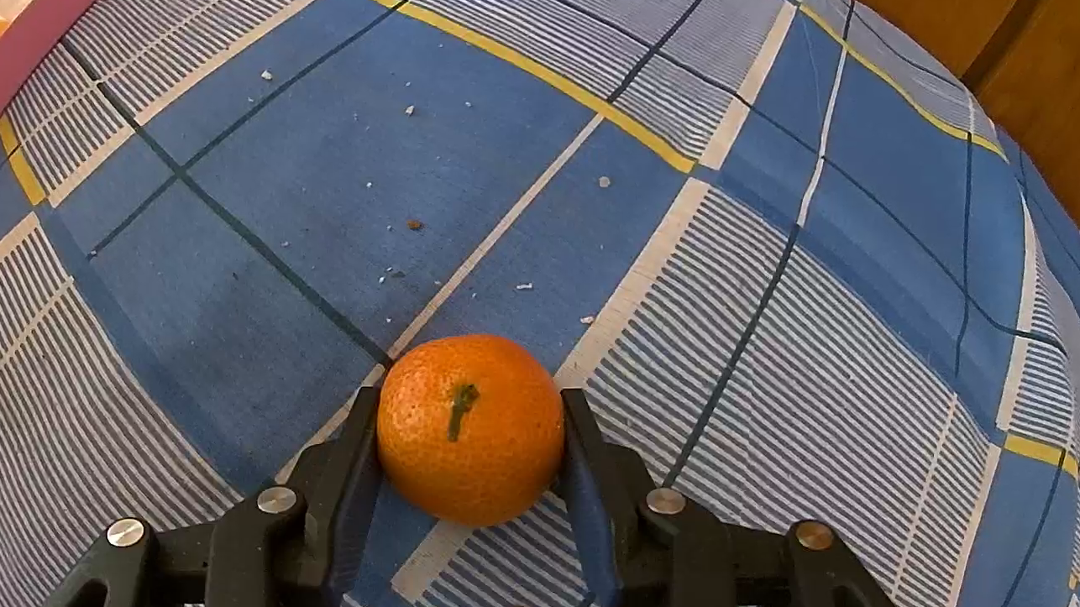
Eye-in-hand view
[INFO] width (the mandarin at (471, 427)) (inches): 1.5
